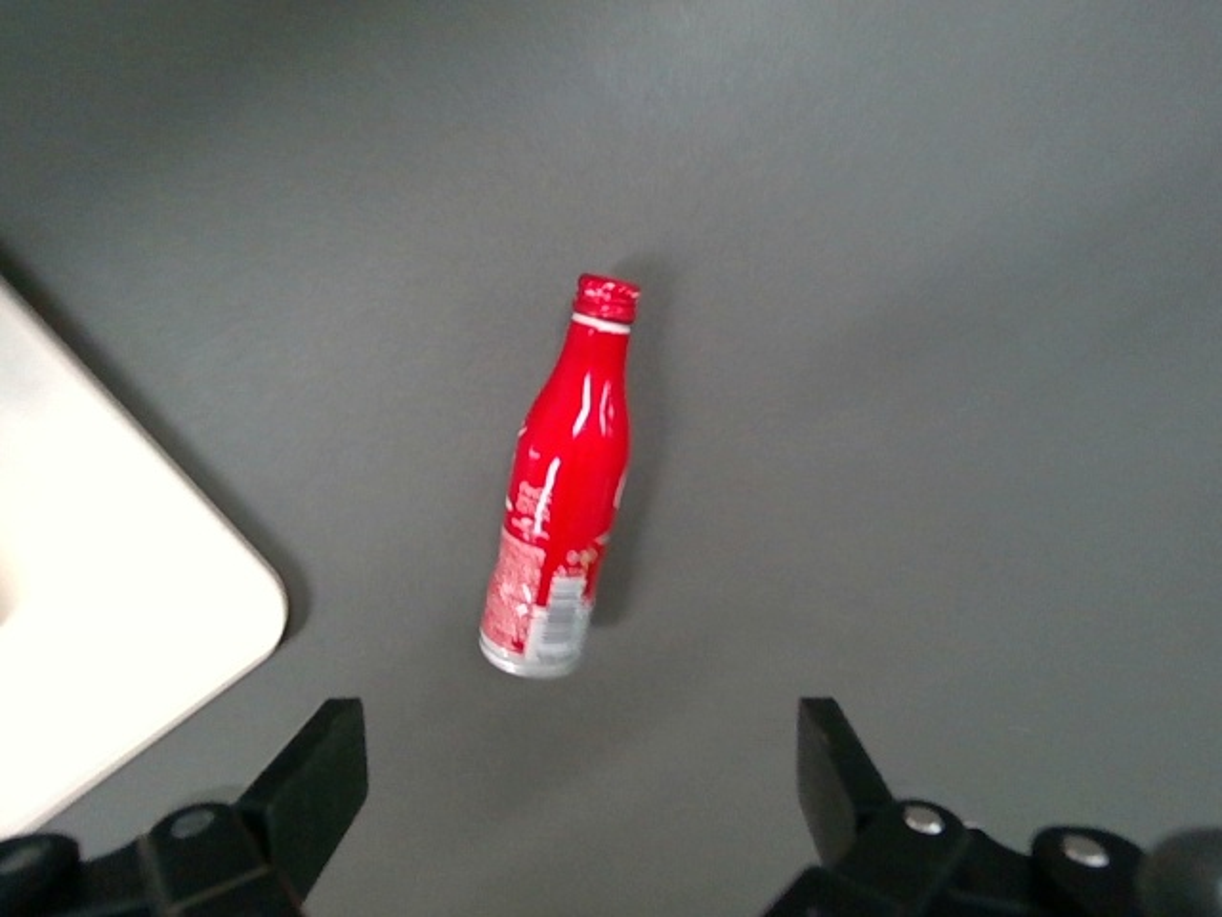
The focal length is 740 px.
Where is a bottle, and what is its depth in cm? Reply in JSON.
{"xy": [569, 459], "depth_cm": 30.5}
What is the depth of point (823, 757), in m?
0.118
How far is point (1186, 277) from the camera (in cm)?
34.3
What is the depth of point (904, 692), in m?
0.391
